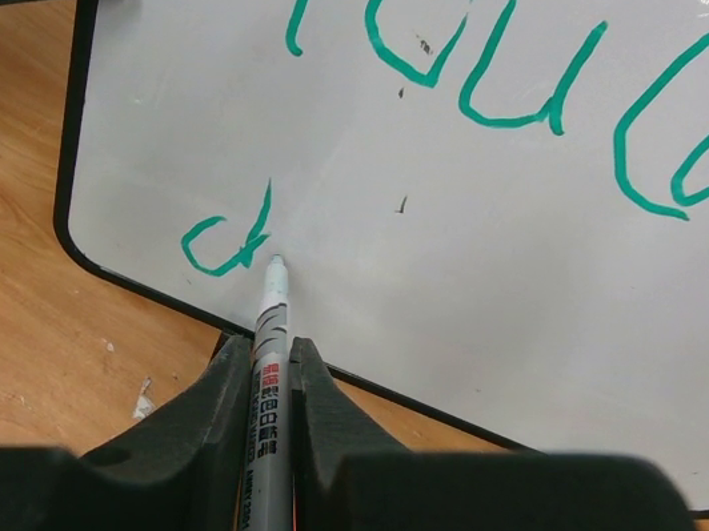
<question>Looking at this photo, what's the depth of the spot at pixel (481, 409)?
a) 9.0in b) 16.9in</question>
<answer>a</answer>
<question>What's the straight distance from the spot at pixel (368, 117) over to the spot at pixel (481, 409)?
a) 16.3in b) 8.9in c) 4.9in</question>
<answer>c</answer>
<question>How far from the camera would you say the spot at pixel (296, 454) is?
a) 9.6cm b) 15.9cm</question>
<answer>a</answer>
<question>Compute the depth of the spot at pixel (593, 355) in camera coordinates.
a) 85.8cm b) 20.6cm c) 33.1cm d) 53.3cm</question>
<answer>b</answer>
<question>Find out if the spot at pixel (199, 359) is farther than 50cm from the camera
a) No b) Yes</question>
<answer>a</answer>
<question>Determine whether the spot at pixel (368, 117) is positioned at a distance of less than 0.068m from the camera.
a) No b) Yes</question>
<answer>a</answer>
